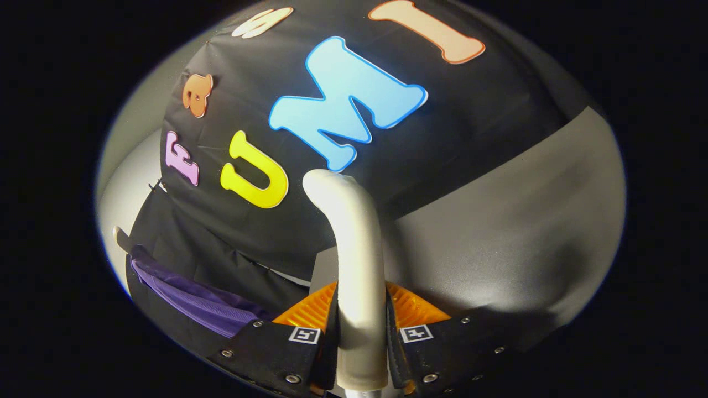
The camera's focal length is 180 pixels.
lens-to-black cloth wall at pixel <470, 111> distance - 31.8 cm
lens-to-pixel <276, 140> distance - 46.6 cm
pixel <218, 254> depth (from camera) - 79.5 cm
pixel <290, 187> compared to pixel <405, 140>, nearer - pixel <405, 140>
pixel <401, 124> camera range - 38.7 cm
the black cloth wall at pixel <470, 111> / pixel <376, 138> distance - 26.0 cm
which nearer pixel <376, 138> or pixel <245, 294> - pixel <376, 138>
